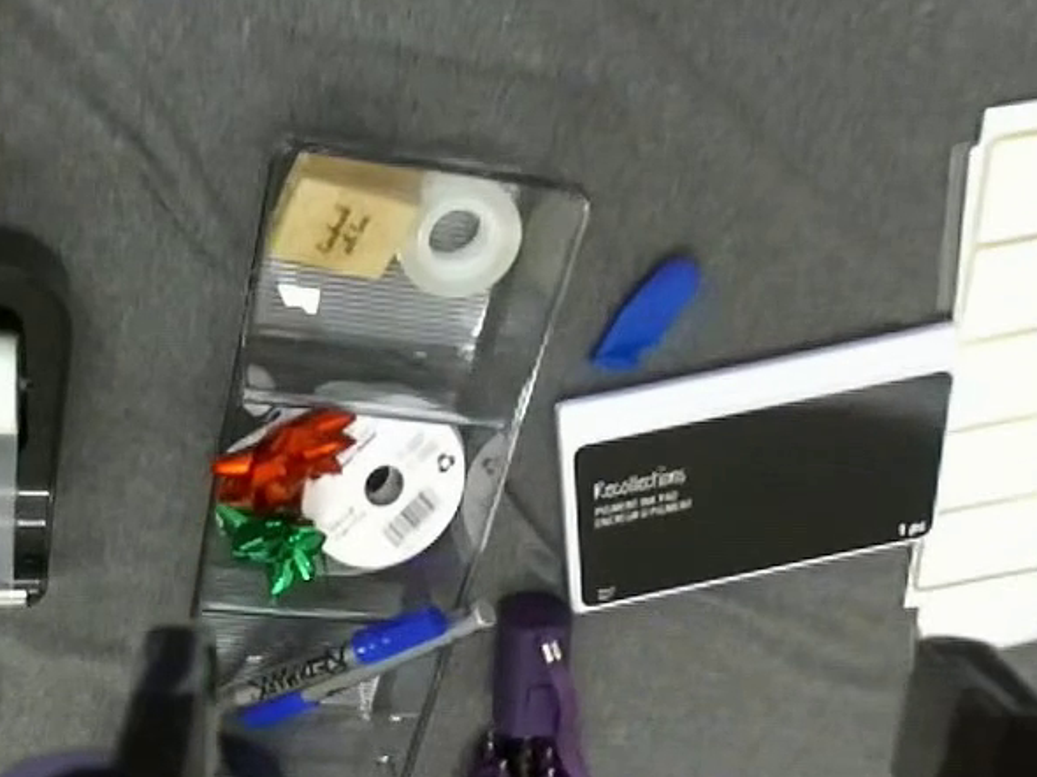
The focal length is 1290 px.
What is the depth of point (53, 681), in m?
0.685
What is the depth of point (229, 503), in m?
0.571
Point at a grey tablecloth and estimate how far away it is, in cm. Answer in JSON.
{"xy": [768, 94], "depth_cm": 55.0}
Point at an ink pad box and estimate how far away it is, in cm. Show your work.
Pixel: (768, 491)
Opposite edges: (563, 508), (944, 431)
Size in pixels = √((944 − 563)² + (508 − 431)²) = 389 px
Real size ≈ 19.7 cm
Depth = focal length × real size ÷ size in pixels = 1290 × 19.7 ÷ 389 = 65.3 cm
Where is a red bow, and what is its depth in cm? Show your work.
Pixel: (287, 457)
Opposite edges: (224, 505), (354, 430)
Size in pixels = √((354 − 224)² + (505 − 430)²) = 150 px
Real size ≈ 6.6 cm
Depth = focal length × real size ÷ size in pixels = 1290 × 6.6 ÷ 150 = 56.8 cm
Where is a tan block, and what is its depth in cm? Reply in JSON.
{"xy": [341, 220], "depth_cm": 52.0}
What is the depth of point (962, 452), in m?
0.675
